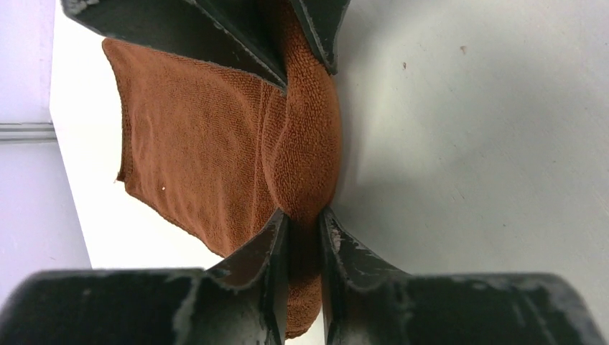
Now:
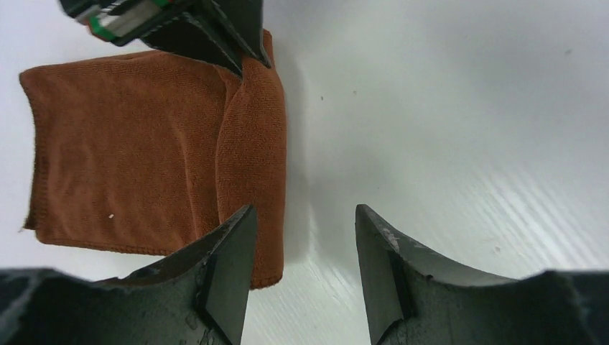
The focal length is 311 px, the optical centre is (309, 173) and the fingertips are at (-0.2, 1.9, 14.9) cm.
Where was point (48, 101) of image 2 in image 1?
[123, 68]
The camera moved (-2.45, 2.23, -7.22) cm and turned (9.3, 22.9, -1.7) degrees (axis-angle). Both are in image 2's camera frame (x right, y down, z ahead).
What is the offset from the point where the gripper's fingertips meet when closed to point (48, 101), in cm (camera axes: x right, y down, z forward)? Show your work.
In image 1: (123, 68)
Lens distortion: small
Corrected for the turn = (123, 68) rotated by (-9.3, -22.9, 1.7) degrees = (-90, 81)
Shift in x = -90 - 48 = -138 px
Pixels from centre = -90 - 309 = -399 px
Depth = (focal length * move right - pixels from centre * move ahead) / shift = (311 * (-2.45) - (-399) * (-7.22)) / (-138) = (-761.95 - 2880.78) / (-138) = -3642.73 / (-138) = 26.4 cm
Right of the camera: about -22.4 cm
Down from the camera: about -6.2 cm
From the fingertips = (right, down, depth) - fingertips = (-22.4, -6.2, 26.4) - (-0.2, 1.9, 14.9) = (-22.2, -8.1, 11.5) cm
Would the fingertips close on that exact spot? no
